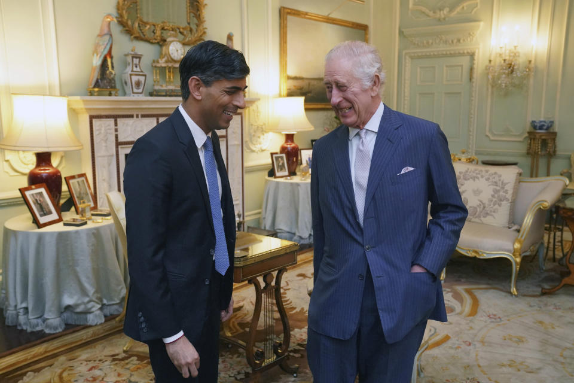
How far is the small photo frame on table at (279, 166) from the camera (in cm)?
585.9
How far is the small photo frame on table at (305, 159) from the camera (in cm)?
624.2
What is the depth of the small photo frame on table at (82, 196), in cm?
390.4
